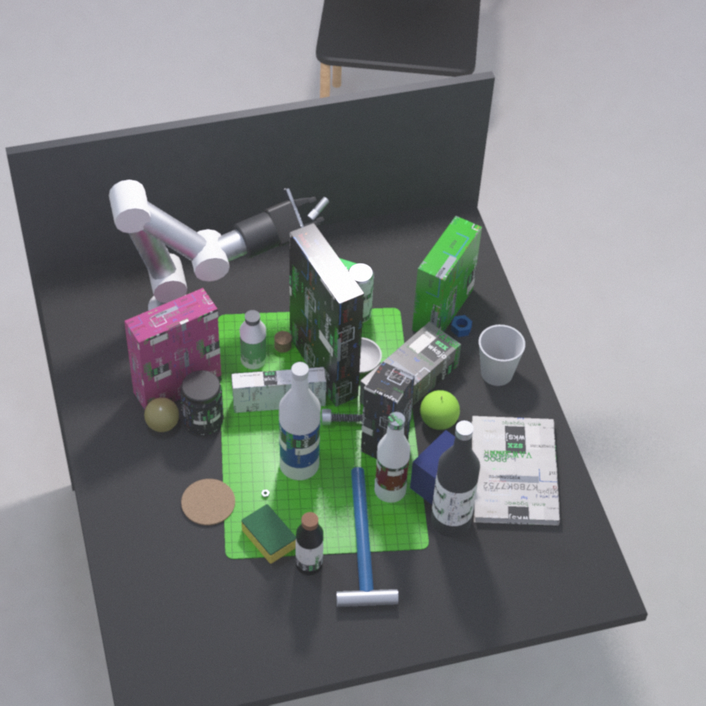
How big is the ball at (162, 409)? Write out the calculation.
Physical span ≈ 6.5 cm
Opposite edges: (162, 397), (162, 431)
Span in the image = 431 - 397 = 34 px
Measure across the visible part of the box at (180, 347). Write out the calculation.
Physical span ≈ 18.4 cm
Opposite edges: (130, 369), (218, 332)
Span in the image = sqrt((218 - 130)^2 + (369 - 332)^2) = 95 px
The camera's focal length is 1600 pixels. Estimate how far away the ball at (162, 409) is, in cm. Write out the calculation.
Depth = focal length * physical span / span in the image = 1600 * 6.5 / 34 = 305.9 cm
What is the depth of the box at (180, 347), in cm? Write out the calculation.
Depth = focal length * physical span / span in the image = 1600 * 18.4 / 95 = 309.9 cm
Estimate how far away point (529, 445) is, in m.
3.10
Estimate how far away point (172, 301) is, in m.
3.03
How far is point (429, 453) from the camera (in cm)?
299.6
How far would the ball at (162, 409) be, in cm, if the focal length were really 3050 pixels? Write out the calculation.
Depth = focal length * physical span / span in the image = 3050 * 6.5 / 34 = 583.1 cm
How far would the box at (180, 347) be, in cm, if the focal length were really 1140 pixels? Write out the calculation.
Depth = focal length * physical span / span in the image = 1140 * 18.4 / 95 = 220.8 cm
